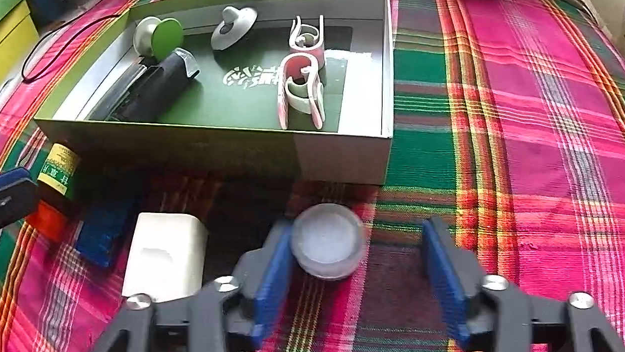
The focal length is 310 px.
In the camera's frame, moving the box at <226, 101> to where the white round lid at <328, 236> is takes 6.9 centimeters right, 5.9 centimeters down and 6.8 centimeters back.
Pushing the box at <226, 101> to the white charger block at <168, 245> moves it, in depth from the camera, closer
The answer for where the white charger block at <168, 245> is vertically in the image relative to the box at <226, 101> is down.
To place the white round lid at the white charger block at <168, 245>, the robot would have to move it horizontally to the left in the image.
